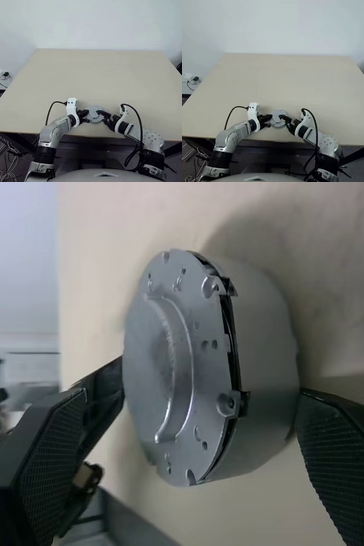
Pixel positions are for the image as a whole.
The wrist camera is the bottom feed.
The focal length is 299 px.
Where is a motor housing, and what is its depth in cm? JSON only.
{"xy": [257, 372], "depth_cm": 8.0}
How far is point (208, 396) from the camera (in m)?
0.086
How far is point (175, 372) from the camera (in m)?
0.091
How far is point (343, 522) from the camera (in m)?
0.072
